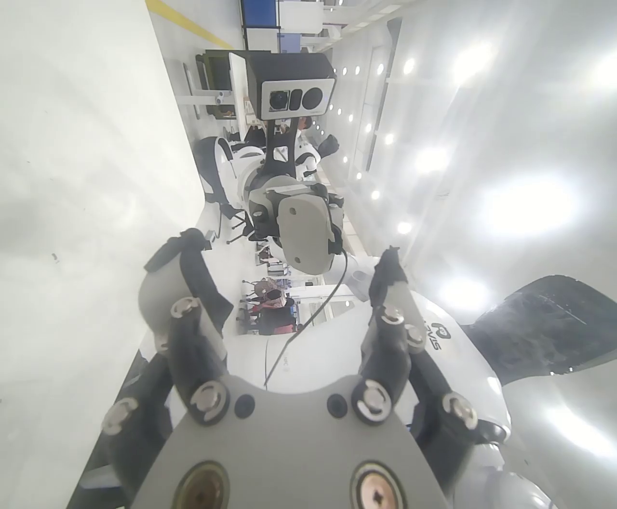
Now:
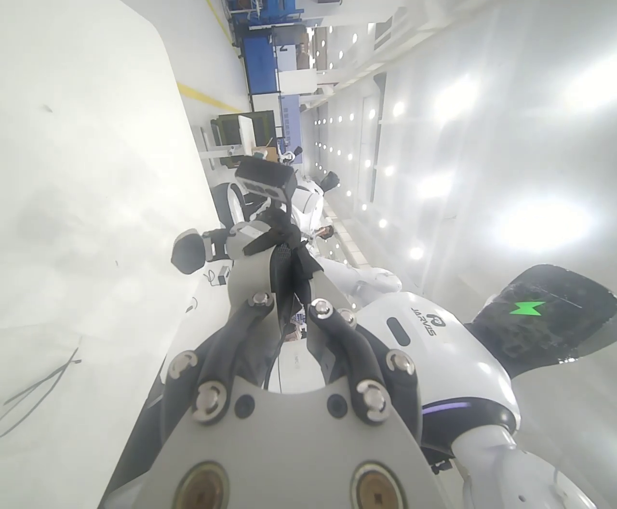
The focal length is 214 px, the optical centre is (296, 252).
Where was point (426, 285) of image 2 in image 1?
[408, 260]
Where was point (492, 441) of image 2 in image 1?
[485, 461]
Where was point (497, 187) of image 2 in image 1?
[495, 168]
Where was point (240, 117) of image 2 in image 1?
[231, 56]
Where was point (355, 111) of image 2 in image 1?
[361, 63]
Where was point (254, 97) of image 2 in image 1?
[249, 31]
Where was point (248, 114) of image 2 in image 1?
[240, 53]
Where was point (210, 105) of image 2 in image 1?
[196, 36]
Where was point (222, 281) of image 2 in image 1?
[208, 245]
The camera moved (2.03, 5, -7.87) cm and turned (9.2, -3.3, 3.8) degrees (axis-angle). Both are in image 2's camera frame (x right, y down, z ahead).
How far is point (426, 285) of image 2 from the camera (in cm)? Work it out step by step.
Same point in image 1: (408, 260)
Lens distortion: small
With the camera's turn undone = (408, 260) rotated by (-9.2, 3.3, -3.8) degrees = (428, 287)
Shift in x = 428 - 426 = 2 px, too small to triangulate
Depth ~ 505.2 cm
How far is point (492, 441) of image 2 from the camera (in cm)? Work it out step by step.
Same point in image 1: (485, 461)
Lens distortion: small
With the camera's turn undone = (485, 461) rotated by (-9.2, 3.3, -3.8) degrees = (570, 541)
Shift in y = 541 - 441 = 100 px
Pixels from centre = 541 - 252 = 289 px
Depth = (focal length * move down - pixels from centre * move ahead) / shift = (214 * 5 - 289 * (-7.87)) / 100 = (1070 - (-2274.43)) / 100 = 3344.43 / 100 = 33.4 cm
